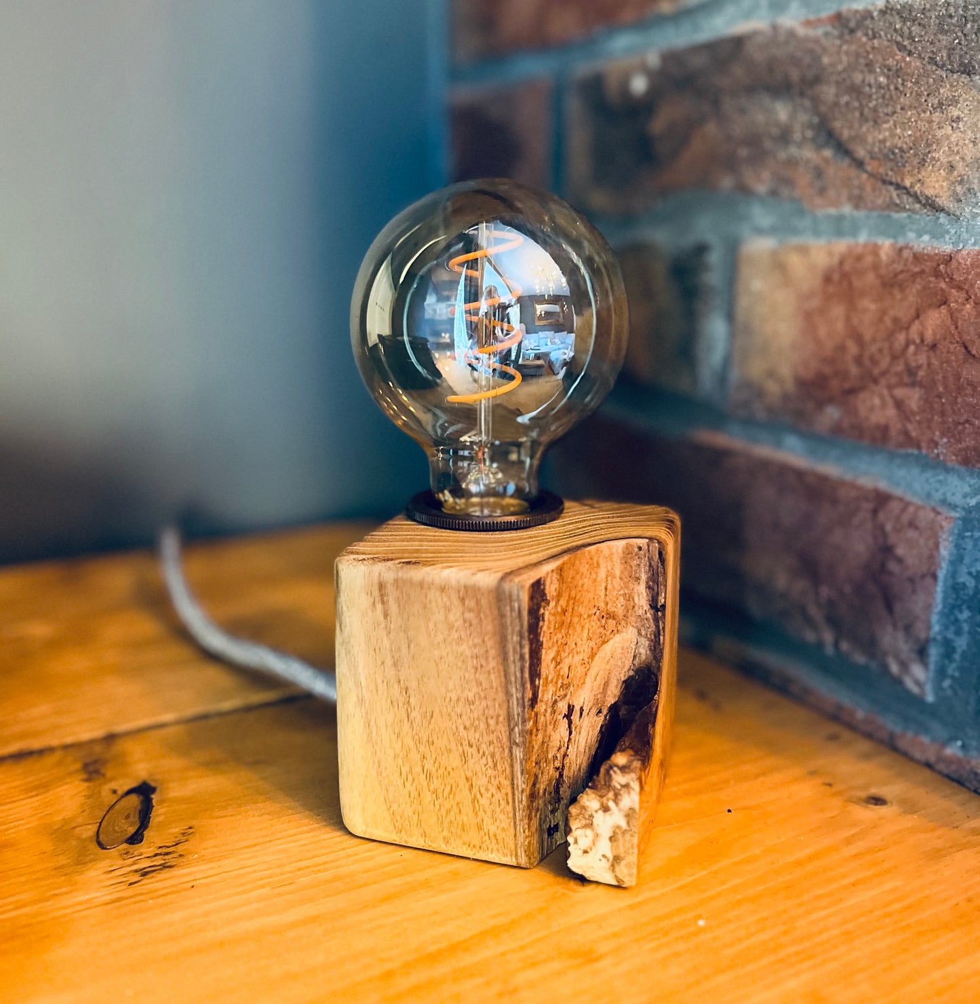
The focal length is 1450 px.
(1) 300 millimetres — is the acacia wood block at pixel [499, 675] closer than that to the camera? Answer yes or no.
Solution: No
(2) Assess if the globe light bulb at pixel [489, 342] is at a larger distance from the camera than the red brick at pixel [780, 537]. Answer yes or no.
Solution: No
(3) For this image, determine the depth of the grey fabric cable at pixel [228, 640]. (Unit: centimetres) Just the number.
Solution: 57.2
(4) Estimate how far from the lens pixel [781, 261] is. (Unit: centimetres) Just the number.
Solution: 54.6
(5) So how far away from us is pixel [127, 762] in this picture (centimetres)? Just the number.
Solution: 50.4
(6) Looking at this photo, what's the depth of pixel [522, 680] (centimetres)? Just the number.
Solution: 44.0
